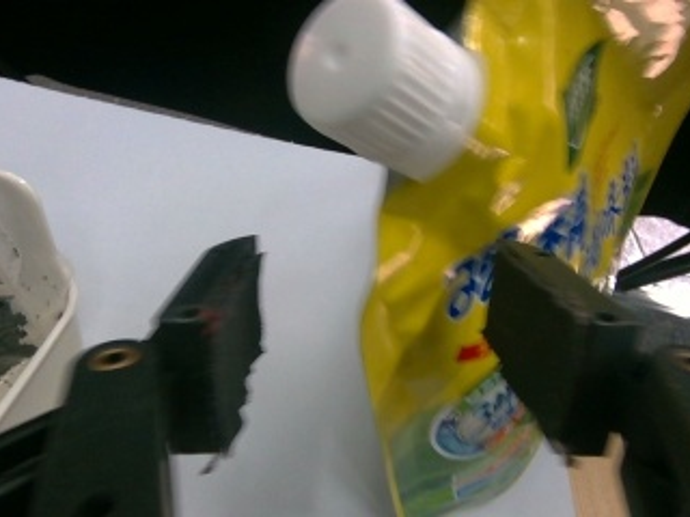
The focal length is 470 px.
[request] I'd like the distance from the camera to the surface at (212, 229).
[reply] around 11.6 in
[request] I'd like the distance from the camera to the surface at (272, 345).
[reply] around 9.5 in
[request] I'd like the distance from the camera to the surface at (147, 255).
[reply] around 10.6 in
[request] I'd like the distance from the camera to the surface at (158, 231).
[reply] around 11.2 in
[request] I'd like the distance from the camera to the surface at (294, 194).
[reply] around 13.1 in
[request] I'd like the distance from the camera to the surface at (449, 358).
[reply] around 4.9 in
